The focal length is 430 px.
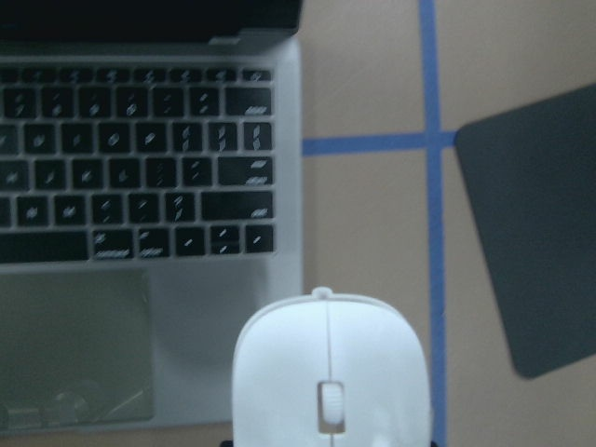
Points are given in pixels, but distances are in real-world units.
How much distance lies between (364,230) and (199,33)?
144mm

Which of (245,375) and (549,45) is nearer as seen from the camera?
(245,375)

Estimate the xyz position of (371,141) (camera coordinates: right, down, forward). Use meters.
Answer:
(0.044, -0.050, 0.258)

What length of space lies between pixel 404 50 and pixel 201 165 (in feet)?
0.450

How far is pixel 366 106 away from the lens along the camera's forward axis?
0.256 metres

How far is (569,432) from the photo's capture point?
284 mm

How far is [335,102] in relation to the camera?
0.255 meters

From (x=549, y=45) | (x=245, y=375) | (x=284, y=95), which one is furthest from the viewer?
(x=549, y=45)

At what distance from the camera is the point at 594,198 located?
0.274 m

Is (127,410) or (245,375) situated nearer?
(245,375)

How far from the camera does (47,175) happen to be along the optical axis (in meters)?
0.233

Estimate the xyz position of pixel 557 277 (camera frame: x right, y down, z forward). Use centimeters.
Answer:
(16.5, 3.3, 27.5)

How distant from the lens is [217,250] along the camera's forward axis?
245 mm

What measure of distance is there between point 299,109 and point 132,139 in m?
0.094

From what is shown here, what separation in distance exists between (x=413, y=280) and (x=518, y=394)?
10.4 cm

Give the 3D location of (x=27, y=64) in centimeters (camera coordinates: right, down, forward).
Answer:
(-14.4, -8.6, 23.0)

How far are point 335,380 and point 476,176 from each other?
0.185m

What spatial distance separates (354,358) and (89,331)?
0.174 m

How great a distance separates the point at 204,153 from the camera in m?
0.241

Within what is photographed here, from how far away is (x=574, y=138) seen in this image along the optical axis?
0.270 meters

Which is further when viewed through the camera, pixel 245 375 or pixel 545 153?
pixel 545 153

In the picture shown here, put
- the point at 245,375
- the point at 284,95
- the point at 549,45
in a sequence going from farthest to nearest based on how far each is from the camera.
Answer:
the point at 549,45 > the point at 284,95 > the point at 245,375

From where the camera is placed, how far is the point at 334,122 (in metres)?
0.255
